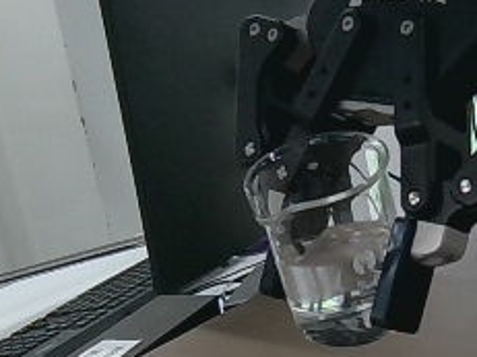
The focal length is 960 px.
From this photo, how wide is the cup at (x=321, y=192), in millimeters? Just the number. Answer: 43
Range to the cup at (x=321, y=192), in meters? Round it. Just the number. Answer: 0.32
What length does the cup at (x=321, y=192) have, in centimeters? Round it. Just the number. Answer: 7
